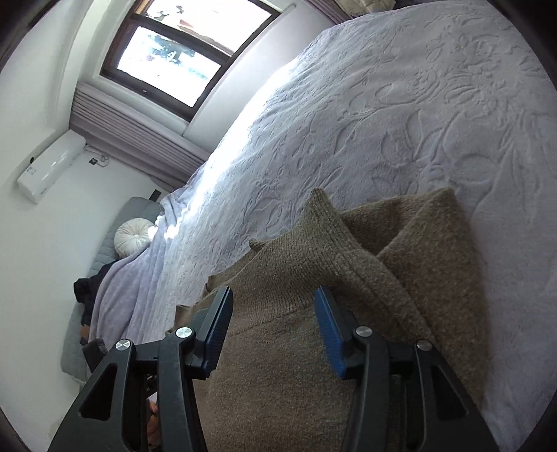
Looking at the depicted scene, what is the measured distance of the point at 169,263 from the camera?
2.761 ft

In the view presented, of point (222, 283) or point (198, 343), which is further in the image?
point (222, 283)

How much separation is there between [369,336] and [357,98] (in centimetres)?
23.0

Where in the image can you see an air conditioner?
(52, 167)

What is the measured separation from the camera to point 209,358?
6.7cm

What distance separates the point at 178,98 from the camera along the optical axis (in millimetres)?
1576

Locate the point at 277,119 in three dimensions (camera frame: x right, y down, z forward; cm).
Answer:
(1.2, -26.4, 43.0)

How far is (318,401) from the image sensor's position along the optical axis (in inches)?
3.39

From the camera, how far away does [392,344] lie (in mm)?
66

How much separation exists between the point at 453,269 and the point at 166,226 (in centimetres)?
136.8

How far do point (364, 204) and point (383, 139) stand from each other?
0.06 metres

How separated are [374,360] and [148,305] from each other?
1.01m

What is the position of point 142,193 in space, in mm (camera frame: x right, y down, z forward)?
(-1359, -452, 1924)

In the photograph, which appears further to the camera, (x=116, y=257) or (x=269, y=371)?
(x=116, y=257)

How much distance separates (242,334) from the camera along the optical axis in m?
0.16

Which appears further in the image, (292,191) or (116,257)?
(116,257)

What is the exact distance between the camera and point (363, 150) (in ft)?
0.51

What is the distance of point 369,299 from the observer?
0.303ft
